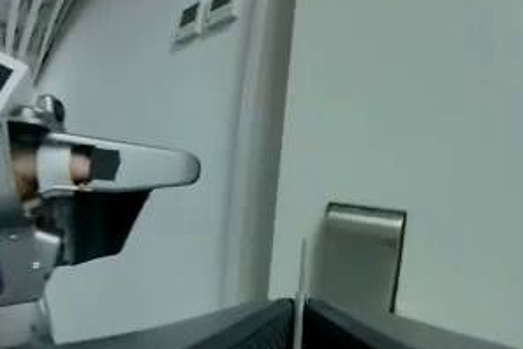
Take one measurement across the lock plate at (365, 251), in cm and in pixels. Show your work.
Real size ~ 7.2 cm
Edge pixels: (315, 251), (397, 262)
Apparent size = sqrt((397 - 315)**2 + (262 - 251)**2) = 83 px
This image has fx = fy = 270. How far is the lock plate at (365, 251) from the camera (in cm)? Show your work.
Distance = focal length * real size / apparent size = 270 * 7.2 / 83 = 23.4 cm
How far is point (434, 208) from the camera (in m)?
0.199
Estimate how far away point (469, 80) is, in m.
0.190
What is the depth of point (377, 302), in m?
0.207
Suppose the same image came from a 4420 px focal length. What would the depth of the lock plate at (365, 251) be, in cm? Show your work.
Distance = focal length * real size / apparent size = 4420 * 7.2 / 83 = 383.4 cm
